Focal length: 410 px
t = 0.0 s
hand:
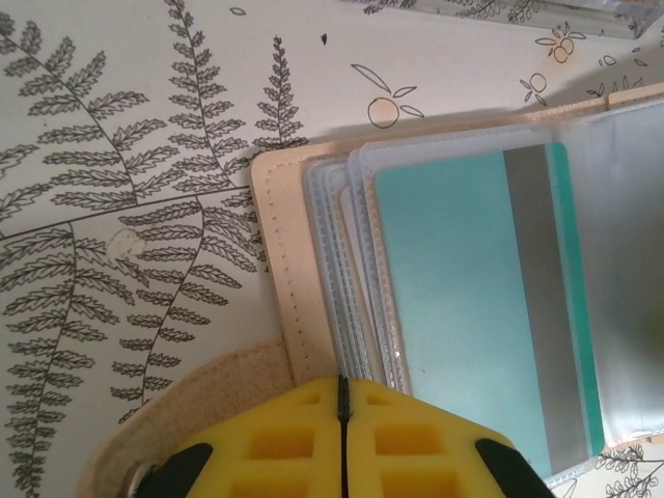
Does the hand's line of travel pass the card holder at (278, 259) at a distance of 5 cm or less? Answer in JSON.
{"value": true}

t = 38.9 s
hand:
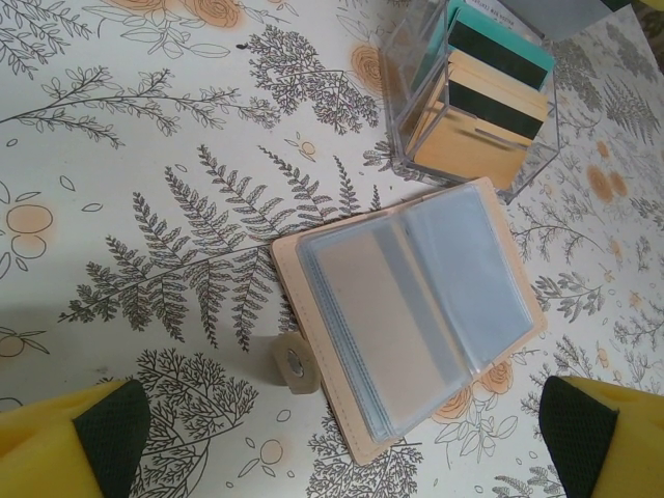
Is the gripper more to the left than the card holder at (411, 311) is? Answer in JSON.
{"value": true}

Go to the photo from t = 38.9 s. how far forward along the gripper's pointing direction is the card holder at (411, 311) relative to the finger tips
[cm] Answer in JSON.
{"value_cm": 9.9}

